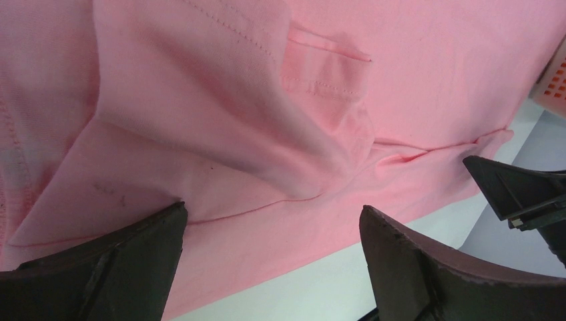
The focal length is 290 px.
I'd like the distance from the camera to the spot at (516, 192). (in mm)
about 315 millimeters
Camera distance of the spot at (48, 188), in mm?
about 104 millimeters
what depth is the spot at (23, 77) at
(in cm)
about 8.8 centimeters
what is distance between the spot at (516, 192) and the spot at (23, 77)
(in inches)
about 16.2 inches
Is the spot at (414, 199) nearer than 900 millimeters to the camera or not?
yes
